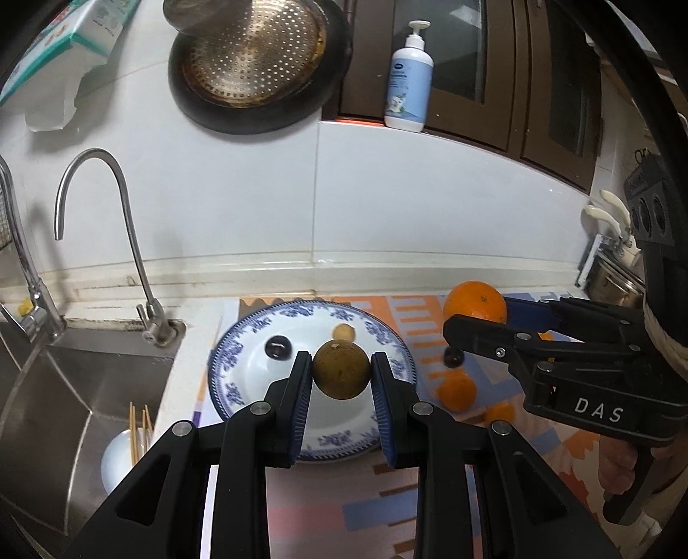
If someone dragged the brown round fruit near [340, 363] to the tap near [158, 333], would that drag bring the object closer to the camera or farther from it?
farther
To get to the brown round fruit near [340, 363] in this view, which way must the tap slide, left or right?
right
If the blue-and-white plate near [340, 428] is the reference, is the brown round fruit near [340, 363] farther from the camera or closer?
closer
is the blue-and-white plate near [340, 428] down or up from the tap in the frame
down
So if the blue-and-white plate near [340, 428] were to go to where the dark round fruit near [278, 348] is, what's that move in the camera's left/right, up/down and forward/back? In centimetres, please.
left 6.5cm; up 6.2cm; forward 5.5cm
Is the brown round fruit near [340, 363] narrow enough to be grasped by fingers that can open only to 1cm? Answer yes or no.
no
